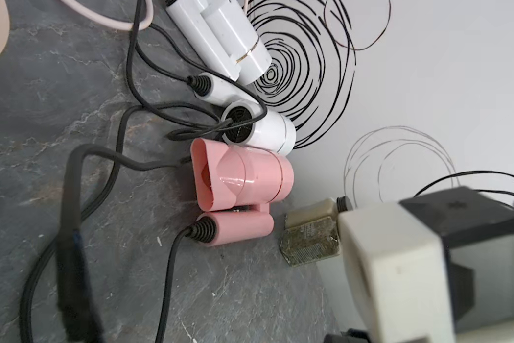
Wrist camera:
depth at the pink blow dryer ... 349mm
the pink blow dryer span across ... 101mm
